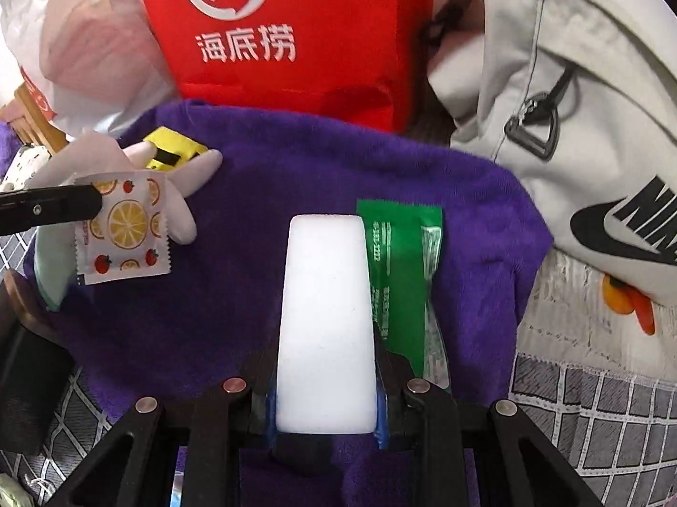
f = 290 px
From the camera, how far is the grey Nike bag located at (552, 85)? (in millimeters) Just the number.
106
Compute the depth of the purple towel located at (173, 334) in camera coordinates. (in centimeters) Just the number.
15.0
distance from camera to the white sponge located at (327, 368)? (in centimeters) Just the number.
8.2
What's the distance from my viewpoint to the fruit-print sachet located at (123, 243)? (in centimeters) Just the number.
13.7
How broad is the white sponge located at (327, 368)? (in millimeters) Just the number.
30
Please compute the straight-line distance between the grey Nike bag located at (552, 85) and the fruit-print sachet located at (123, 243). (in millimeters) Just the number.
258
